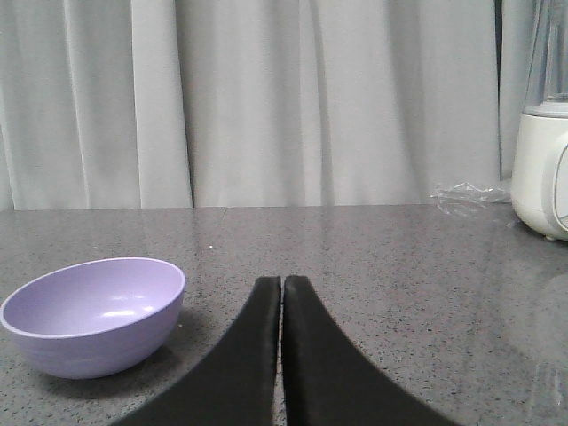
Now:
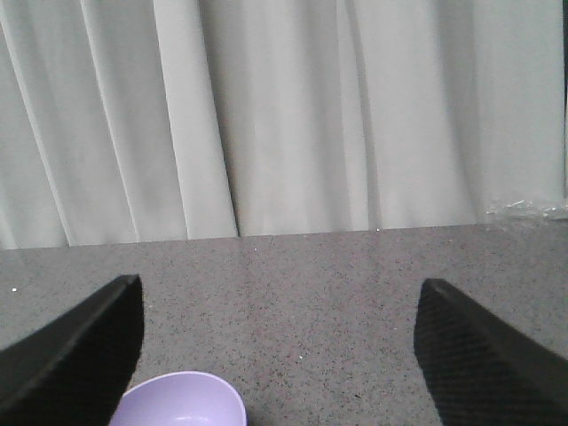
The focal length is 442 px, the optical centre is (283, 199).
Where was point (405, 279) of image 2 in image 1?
[352, 234]
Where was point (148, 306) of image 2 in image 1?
[92, 247]
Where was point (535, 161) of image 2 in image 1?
[473, 148]
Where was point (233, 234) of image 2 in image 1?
[188, 205]
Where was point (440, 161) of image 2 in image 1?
[389, 141]
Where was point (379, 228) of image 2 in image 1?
[331, 205]
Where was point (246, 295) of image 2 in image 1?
[195, 241]
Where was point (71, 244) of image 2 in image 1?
[16, 208]
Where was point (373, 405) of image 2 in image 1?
hidden
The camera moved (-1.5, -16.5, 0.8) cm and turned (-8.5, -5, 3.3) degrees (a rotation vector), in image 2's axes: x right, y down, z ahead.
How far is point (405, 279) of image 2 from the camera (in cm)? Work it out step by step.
Match in image 1: (352, 234)
Lens distortion: small
With the camera's turn undone = (352, 234) rotated by (8.5, 5, -3.3) degrees = (392, 163)
Parallax in y = 163 - 279 = -116 px
Pixels from centre = 163 - 199 = -36 px
Depth = (focal length · move down - pixels from centre · move ahead) / parallax = (442 · (-16.5) - (-36) · 0.8) / (-116) = (-7293 - (-28.8)) / (-116) = -7264.2 / (-116) = 62.6 cm
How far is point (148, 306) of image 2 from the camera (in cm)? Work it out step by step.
Match in image 1: (92, 247)
Lens distortion: small
With the camera's turn undone = (92, 247) rotated by (8.5, 5, -3.3) degrees = (138, 190)
Parallax in y = 190 - 306 = -116 px
Pixels from centre = 190 - 199 = -9 px
Depth = (focal length · move down - pixels from centre · move ahead) / parallax = (442 · (-16.5) - (-9) · 0.8) / (-116) = (-7293 - (-7.2)) / (-116) = -7285.8 / (-116) = 62.8 cm
